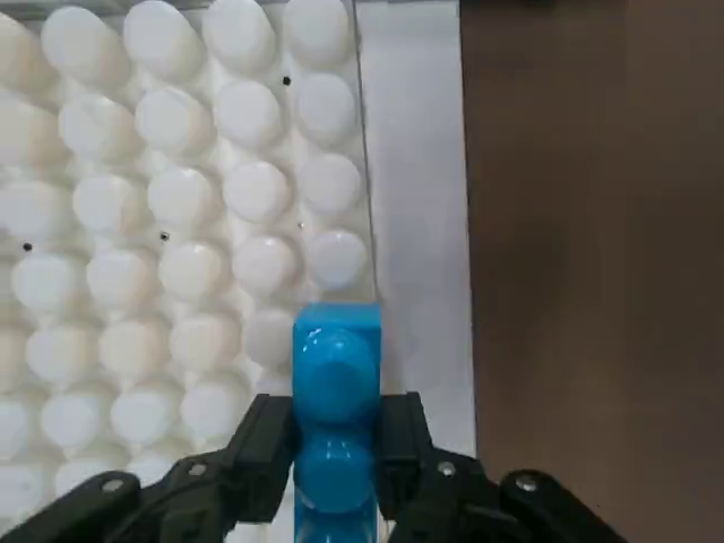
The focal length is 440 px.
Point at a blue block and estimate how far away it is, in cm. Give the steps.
Pixel: (336, 379)
Edges: (297, 422), (374, 423)
Apparent span = √((374 − 297)² + (423 − 422)²) = 77 px
Real span ≈ 2.3 cm
Depth = focal length × real span / apparent span = 440 × 2.3 / 77 = 13.1 cm
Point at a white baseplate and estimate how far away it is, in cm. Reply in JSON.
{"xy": [148, 216], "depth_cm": 19.0}
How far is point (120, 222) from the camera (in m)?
0.181
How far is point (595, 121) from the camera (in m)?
0.208
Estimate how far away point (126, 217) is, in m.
0.182
